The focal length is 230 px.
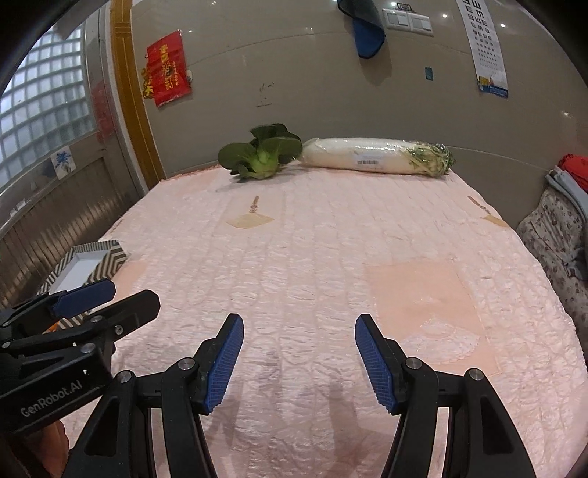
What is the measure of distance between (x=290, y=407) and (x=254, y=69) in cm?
82.1

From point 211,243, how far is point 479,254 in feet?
1.159

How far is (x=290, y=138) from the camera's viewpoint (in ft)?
1.281

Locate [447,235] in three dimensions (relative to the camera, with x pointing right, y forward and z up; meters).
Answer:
(0.195, 0.241, 0.032)

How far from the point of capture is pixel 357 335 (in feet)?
0.373

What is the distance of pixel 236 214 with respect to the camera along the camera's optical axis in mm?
357

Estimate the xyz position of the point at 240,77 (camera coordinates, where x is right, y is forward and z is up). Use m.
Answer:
(-0.178, 0.538, 0.596)

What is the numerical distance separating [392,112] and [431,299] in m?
0.685

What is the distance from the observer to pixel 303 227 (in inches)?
11.71

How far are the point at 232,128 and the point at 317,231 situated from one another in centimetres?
61.8

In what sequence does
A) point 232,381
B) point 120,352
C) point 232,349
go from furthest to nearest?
point 120,352
point 232,381
point 232,349

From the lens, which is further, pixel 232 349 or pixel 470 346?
pixel 470 346

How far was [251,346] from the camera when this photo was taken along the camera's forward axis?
17.5 centimetres

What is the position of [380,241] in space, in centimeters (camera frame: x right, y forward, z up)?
(10.1, 25.4, 2.3)

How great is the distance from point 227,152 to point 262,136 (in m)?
0.082

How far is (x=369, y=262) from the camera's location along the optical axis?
0.230 metres

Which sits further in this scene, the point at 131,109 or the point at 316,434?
the point at 131,109

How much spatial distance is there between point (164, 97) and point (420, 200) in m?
0.878

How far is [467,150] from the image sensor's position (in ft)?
1.968

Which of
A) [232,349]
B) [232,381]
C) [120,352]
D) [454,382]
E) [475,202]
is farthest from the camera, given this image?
[475,202]

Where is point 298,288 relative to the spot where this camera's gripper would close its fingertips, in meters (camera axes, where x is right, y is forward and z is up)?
(0.002, 0.089, 0.010)

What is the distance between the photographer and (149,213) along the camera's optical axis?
444 mm

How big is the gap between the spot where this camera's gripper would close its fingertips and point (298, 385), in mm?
56

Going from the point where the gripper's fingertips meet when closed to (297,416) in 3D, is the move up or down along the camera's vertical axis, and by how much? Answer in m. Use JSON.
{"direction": "down", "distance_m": 0.069}

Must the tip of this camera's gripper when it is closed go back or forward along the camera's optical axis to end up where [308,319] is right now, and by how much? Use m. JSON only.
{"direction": "forward", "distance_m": 0.060}

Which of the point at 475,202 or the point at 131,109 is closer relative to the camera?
the point at 475,202

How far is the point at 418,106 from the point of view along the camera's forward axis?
54.4cm
